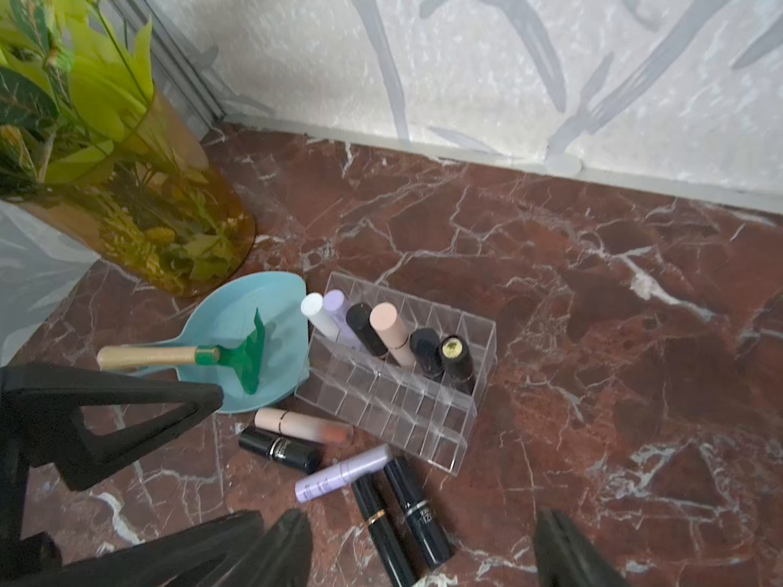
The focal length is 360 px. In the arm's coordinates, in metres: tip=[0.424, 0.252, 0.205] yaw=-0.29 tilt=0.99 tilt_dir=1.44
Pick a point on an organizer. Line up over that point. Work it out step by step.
Organizer: at (408, 417)
Spot straight below the gripper: (484, 529)
Gap right in the picture ≈ -0.058 m
Gap up in the picture ≈ 0.078 m
Picture right, in the arm's axes = (cos(yaw), sin(yaw)) = (cos(-0.29), sin(-0.29)) = (0.958, -0.286)
Picture up, in the arm's axes = (-sin(yaw), cos(yaw)) = (0.286, 0.958)
Move = gap right × picture right + gap up × picture up = -0.058 × (0.958, -0.286) + 0.078 × (0.286, 0.958) = (-0.033, 0.091) m
Goal = tip + move = (0.424, 0.252) + (-0.033, 0.091) = (0.391, 0.343) m
Distance to move = √((-0.033)² + 0.091²) = 0.097 m
Lined up already (within 0.02 m)? 0.097 ≥ 0.02, so no
